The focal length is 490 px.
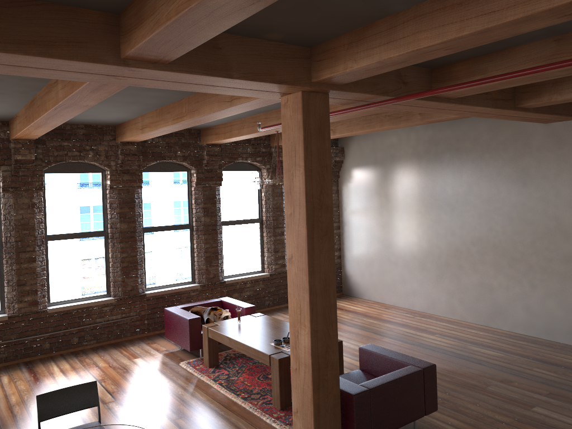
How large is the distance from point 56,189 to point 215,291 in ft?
10.4

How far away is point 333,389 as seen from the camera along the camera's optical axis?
4.07m

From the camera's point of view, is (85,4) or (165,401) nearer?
(85,4)

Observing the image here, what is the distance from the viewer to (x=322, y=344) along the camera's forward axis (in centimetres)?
401

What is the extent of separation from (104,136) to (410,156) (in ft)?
17.2

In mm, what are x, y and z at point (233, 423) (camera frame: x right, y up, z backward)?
(-524, -2298, -4913)

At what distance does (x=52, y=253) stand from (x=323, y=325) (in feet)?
16.7

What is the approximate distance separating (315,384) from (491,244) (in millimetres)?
4855

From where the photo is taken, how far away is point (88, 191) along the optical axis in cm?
773

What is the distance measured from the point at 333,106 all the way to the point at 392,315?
447 centimetres

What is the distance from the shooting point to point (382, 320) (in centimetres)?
838

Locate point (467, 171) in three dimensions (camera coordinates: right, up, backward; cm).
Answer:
(295, 32, -803)

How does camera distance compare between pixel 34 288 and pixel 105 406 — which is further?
pixel 34 288

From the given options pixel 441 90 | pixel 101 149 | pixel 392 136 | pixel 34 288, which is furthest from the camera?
pixel 392 136

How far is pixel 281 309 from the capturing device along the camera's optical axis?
30.9 ft

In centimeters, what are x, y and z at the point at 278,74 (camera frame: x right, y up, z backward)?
(-6, 86, -364)

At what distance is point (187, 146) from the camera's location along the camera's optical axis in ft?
27.8

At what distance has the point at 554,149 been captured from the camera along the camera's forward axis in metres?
6.91

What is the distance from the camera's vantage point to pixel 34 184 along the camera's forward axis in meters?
7.07

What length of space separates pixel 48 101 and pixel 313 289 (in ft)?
9.97

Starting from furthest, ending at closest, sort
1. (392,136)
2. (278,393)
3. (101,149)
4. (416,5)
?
1. (392,136)
2. (101,149)
3. (278,393)
4. (416,5)

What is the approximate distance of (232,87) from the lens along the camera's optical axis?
12.2ft

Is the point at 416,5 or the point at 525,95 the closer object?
the point at 416,5
